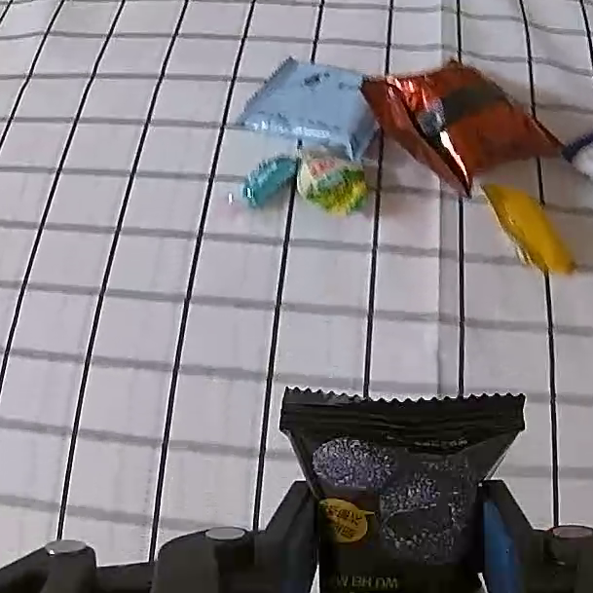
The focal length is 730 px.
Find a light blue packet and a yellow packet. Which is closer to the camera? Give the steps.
Light blue packet: at (309, 116), depth ~ 40.4 cm
Yellow packet: at (528, 228), depth ~ 36.5 cm
Comparison: 36.5 < 40.4
Answer: yellow packet
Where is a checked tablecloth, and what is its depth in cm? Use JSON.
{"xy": [114, 262], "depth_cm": 37.2}
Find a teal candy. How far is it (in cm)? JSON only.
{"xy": [265, 184], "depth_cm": 38.9}
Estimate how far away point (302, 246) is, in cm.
38.6
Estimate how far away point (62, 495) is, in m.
0.32
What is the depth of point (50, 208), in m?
0.38
